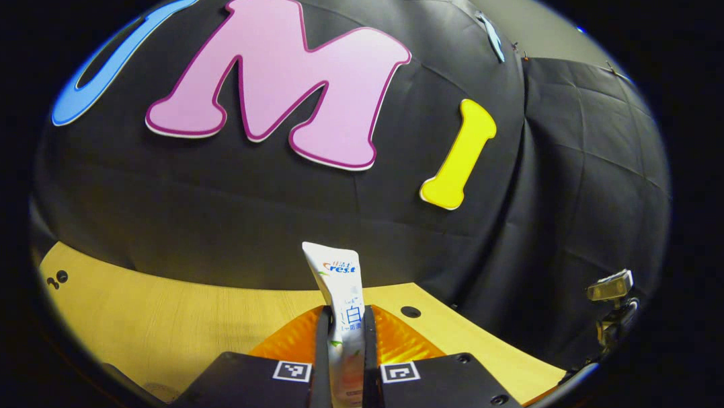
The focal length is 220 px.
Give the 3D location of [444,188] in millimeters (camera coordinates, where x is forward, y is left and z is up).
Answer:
(462, -188, 42)

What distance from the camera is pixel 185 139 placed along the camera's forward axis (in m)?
0.20

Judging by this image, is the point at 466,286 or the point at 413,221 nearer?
the point at 413,221

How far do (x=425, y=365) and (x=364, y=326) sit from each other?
55mm

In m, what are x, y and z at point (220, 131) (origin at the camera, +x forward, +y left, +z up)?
(0.223, 0.183, 0.111)

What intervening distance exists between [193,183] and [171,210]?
62 millimetres

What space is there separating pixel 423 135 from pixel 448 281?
52.6 cm

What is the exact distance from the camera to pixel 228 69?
0.19 meters

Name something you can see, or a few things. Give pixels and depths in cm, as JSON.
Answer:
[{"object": "toothpaste", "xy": [342, 301], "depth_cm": 12.3}, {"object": "table", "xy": [189, 315], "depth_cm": 21.6}]

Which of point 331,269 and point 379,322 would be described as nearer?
point 379,322

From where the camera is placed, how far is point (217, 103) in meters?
0.20

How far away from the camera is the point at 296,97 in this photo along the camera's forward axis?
0.25 metres

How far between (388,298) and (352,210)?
10.68 inches

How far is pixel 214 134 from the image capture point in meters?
0.22

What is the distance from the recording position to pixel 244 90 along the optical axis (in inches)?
8.45

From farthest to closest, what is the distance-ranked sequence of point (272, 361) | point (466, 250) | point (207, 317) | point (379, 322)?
point (466, 250), point (207, 317), point (379, 322), point (272, 361)

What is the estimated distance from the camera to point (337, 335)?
10.5 centimetres

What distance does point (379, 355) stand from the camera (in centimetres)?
7.6
